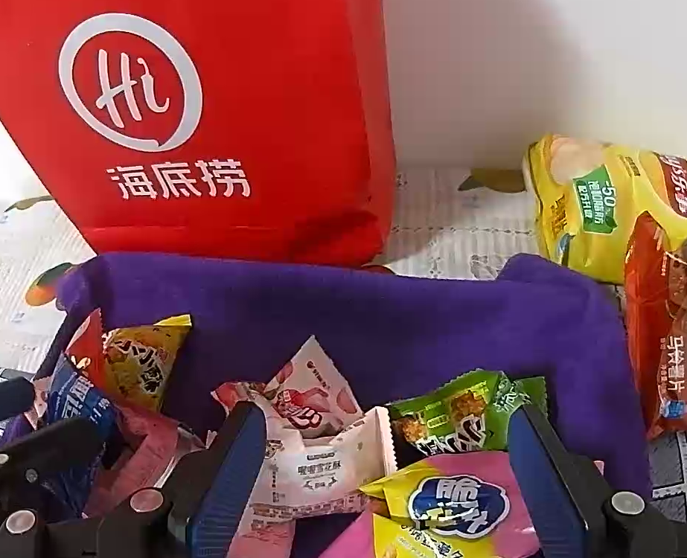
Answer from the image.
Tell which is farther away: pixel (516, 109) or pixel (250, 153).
pixel (516, 109)
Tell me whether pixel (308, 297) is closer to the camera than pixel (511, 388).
no
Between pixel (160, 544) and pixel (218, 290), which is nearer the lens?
pixel (160, 544)
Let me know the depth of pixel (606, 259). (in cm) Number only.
24.1
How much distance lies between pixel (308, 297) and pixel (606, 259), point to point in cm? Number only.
17.9
